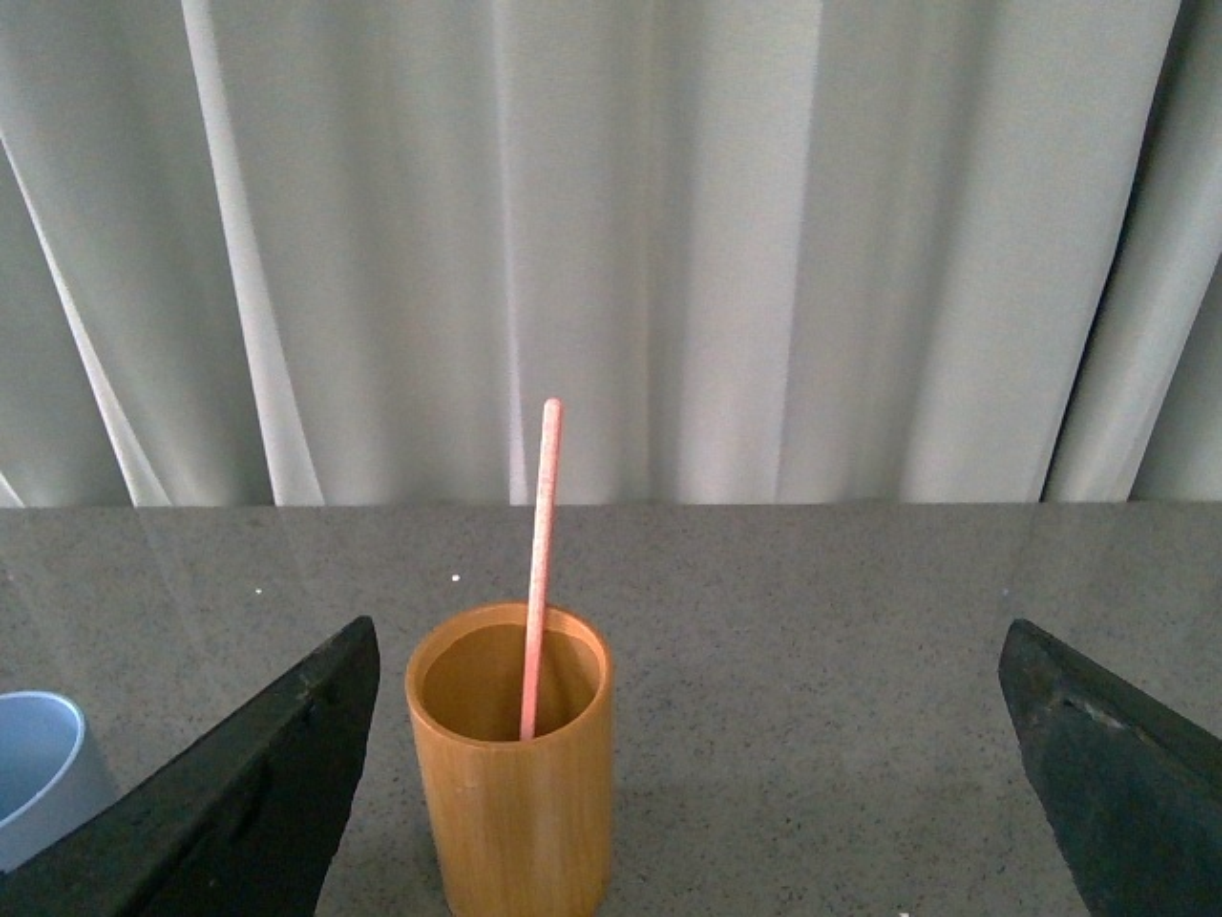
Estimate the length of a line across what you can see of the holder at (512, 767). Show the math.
True size ≈ 7.7 cm
Edges: (419, 759), (611, 759)
Size in pixels = 611 − 419 = 192 px
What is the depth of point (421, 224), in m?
0.554
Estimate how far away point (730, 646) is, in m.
0.502
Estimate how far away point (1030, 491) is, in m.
0.658
